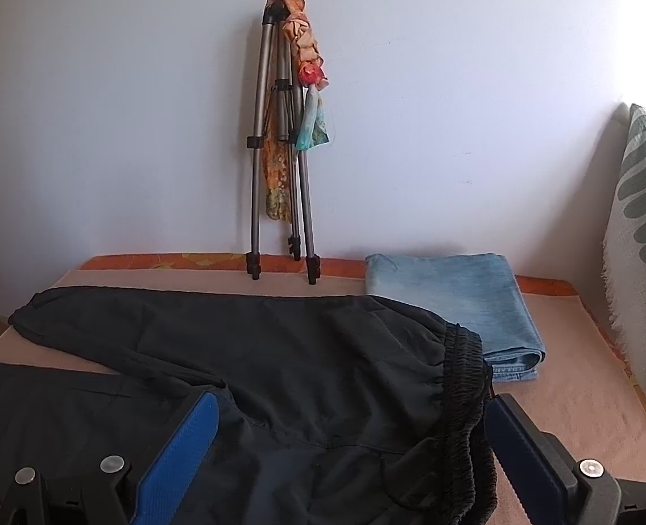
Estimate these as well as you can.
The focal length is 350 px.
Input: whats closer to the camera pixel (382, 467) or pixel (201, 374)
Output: pixel (382, 467)
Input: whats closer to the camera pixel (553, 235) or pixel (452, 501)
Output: pixel (452, 501)
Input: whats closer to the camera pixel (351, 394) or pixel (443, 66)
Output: pixel (351, 394)
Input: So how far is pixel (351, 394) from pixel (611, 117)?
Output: 27.8in
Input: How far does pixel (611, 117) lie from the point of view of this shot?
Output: 18.9in
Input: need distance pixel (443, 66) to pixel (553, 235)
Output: 15.9in
